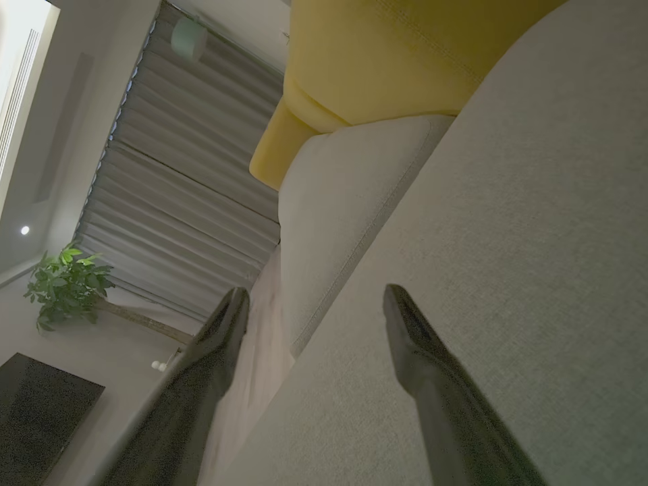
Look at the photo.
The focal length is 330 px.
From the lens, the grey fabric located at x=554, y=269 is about 0.19 meters away.
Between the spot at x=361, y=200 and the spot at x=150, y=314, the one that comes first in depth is the spot at x=361, y=200.
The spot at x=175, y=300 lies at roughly 3.86 meters from the camera.
